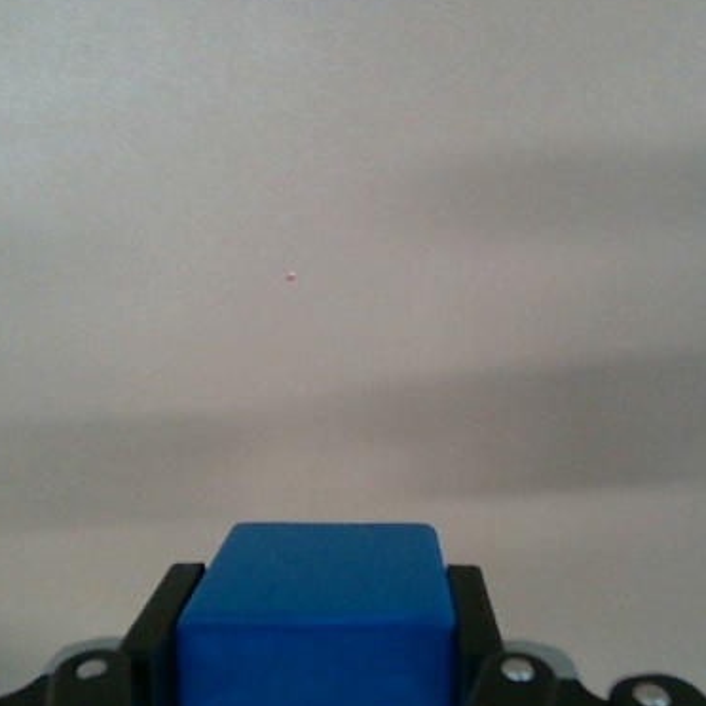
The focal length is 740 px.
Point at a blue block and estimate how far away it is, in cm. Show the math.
Position in the image: (317, 629)
Endpoints: (179, 657), (454, 657)
Size in pixels = 454 - 179 = 275 px
Actual size ≈ 4.7 cm
Distance = focal length * actual size / size in pixels = 740 * 4.7 / 275 = 12.6 cm
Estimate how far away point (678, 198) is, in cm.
29.1
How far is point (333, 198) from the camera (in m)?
0.295
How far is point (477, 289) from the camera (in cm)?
30.4
